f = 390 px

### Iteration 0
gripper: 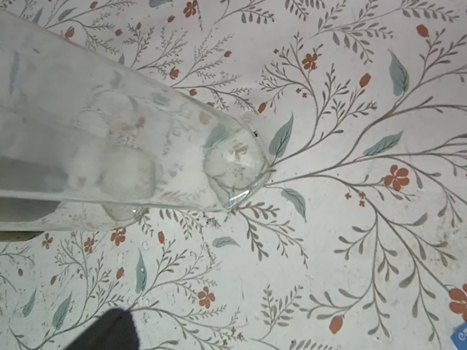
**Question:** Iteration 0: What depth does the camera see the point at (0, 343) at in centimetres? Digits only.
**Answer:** 44.0

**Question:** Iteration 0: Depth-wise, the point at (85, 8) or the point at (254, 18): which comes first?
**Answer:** point at (254, 18)


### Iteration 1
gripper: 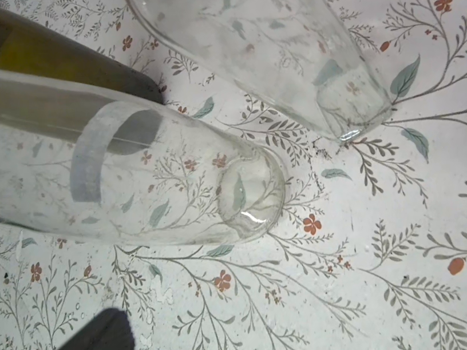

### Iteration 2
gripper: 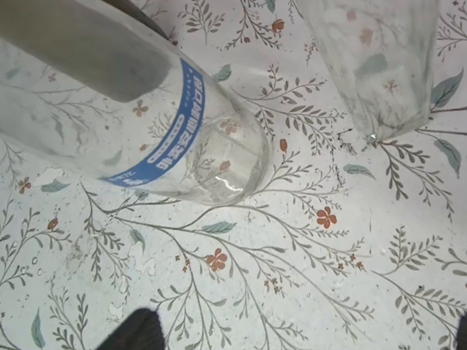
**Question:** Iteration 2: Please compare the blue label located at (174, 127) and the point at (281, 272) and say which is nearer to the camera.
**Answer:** blue label located at (174, 127)

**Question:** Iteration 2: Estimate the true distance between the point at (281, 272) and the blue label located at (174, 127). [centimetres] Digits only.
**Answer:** 14.0

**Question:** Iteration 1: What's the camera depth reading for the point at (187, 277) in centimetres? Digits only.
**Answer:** 35.7

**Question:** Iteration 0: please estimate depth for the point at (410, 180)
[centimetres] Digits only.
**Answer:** 23.5

